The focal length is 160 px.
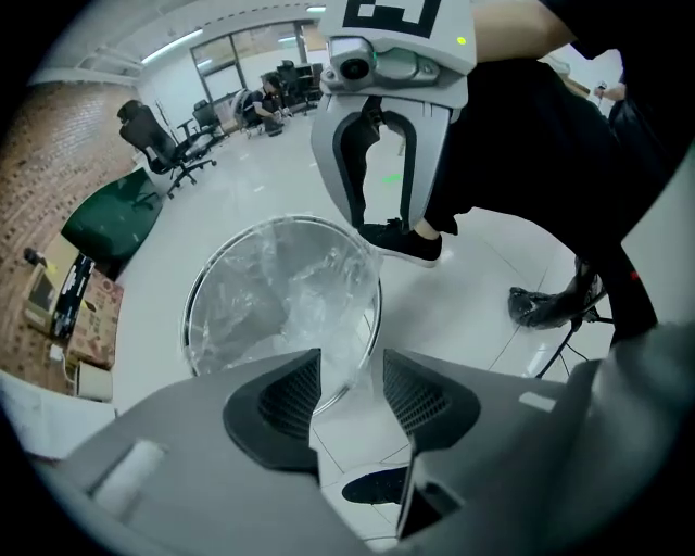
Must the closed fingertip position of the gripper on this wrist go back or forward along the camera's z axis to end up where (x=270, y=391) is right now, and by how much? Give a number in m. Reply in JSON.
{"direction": "back", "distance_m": 0.058}

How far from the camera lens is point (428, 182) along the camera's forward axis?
0.350 ft

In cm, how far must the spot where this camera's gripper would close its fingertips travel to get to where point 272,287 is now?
18.5

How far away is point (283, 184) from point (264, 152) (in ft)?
2.906

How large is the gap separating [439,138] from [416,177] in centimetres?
3.4

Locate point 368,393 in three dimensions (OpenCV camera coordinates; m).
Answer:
(0.043, 0.290, 0.338)

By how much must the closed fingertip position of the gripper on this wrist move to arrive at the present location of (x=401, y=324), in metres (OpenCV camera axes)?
(0.129, 0.086, 0.311)

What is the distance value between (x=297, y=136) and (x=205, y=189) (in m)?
1.076

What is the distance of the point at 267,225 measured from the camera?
22.3 cm

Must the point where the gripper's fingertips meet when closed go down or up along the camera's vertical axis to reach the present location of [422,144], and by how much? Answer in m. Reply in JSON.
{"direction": "up", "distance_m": 0.145}

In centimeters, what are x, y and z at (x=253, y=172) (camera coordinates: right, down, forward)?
(-73.6, -76.5, 102.6)

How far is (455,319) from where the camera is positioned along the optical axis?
1.335ft

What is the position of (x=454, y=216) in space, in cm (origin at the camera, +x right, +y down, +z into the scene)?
(44.5, -24.0, 61.4)

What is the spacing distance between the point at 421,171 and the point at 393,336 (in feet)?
1.287

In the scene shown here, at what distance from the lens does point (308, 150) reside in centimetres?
110.7

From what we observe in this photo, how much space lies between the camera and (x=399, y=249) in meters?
0.491

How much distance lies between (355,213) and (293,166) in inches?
44.37

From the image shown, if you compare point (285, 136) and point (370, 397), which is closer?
point (370, 397)

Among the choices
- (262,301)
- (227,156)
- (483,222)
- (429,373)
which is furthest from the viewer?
(227,156)

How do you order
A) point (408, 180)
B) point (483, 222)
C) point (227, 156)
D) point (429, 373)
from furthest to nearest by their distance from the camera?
point (227, 156) > point (483, 222) > point (408, 180) > point (429, 373)

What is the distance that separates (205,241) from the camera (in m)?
0.673

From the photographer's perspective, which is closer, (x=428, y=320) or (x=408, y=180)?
(x=408, y=180)

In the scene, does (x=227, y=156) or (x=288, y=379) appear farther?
(x=227, y=156)

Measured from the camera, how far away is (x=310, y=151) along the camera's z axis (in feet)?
3.568

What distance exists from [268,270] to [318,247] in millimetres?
85

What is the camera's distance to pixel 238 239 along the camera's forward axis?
0.700ft

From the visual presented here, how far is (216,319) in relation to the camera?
0.628 ft
